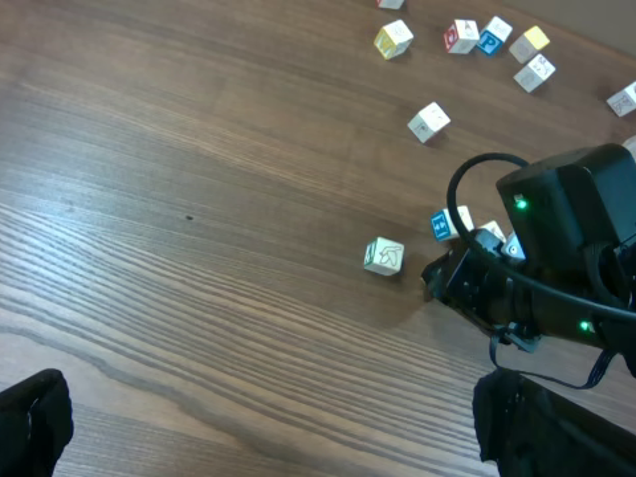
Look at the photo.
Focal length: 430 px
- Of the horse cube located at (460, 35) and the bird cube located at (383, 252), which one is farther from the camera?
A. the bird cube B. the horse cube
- B
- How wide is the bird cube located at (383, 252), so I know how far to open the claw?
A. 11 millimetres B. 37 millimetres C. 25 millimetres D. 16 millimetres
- B
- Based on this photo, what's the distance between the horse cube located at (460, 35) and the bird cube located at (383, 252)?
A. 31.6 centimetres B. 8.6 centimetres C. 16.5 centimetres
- A
